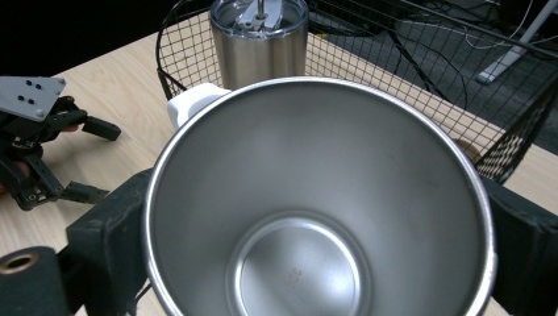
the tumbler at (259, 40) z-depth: 0.23 m
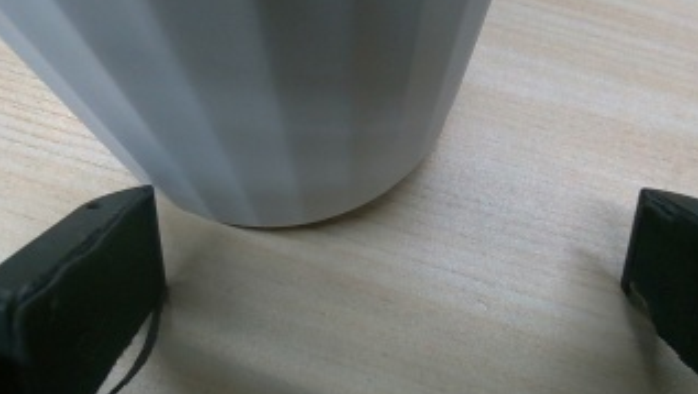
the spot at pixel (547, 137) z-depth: 0.12 m
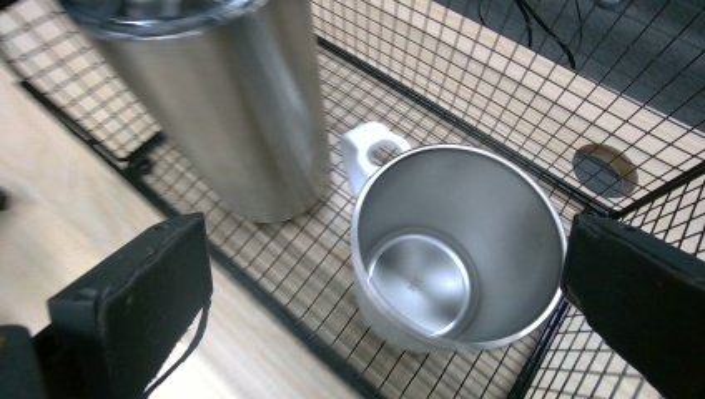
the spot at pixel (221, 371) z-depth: 0.23 m
